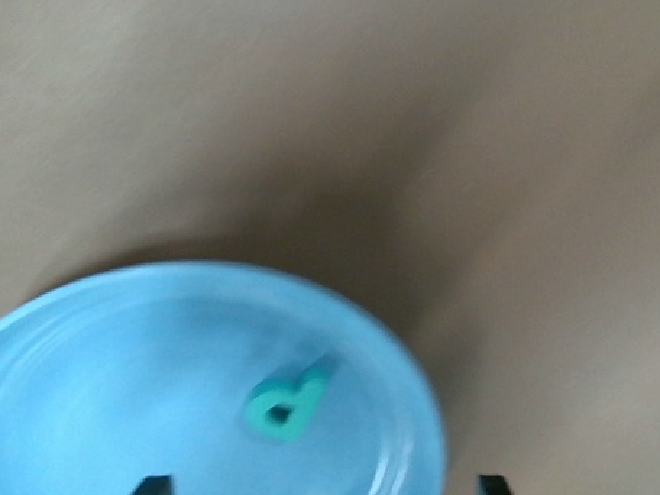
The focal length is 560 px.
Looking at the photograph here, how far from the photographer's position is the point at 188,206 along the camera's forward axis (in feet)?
0.67

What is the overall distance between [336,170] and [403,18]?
5.7cm

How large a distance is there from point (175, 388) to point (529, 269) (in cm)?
15.3

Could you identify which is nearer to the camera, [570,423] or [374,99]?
[374,99]

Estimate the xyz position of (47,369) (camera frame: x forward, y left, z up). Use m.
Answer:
(0.206, 0.103, -0.045)

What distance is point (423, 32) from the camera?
0.653 feet

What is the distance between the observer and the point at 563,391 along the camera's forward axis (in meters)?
0.26

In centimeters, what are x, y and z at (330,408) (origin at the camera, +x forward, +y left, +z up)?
(23.1, 0.0, -6.7)

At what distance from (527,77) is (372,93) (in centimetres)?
6.0

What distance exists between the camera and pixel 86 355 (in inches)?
8.22

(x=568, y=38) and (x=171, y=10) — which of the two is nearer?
(x=171, y=10)

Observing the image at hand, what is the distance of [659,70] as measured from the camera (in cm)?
21.6

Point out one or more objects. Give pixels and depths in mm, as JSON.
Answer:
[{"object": "blue plate", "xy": [10, 404], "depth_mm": 208}]

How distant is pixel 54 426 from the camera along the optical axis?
21.8 cm

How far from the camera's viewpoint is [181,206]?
205 mm

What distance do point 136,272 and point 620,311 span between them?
0.677 feet

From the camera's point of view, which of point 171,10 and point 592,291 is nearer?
point 171,10

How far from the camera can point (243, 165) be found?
8.01 inches
